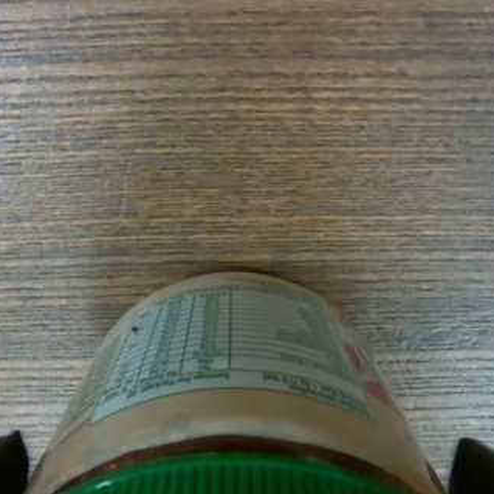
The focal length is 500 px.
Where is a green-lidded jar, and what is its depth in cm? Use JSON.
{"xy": [234, 449], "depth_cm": 6.2}
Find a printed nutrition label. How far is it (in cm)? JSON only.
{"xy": [223, 338], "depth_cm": 8.5}
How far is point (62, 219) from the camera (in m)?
0.11
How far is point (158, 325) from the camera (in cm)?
9.5
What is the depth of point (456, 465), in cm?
9.1
